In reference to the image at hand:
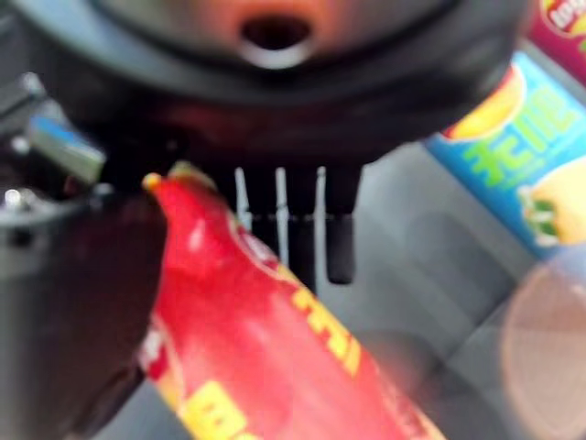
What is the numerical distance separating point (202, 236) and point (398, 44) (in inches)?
2.78

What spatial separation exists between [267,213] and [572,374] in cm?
16.6

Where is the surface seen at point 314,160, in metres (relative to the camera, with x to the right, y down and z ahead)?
(0.006, -0.019, 0.076)

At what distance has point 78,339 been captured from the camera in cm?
6.6

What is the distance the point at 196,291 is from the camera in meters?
0.086

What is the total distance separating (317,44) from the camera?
0.151 feet

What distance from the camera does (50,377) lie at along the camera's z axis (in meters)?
0.065

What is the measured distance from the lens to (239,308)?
0.086 meters

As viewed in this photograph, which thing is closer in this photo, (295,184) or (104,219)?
(104,219)

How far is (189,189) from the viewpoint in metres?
0.091

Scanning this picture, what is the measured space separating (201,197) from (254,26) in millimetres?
58

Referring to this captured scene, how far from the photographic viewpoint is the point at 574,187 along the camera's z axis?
135 mm

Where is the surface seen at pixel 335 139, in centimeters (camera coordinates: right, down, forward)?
(1.0, -2.1, 6.2)

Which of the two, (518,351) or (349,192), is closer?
(349,192)

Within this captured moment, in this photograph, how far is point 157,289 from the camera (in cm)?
7.9

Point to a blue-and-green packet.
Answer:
(513, 156)

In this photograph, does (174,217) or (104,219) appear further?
(174,217)
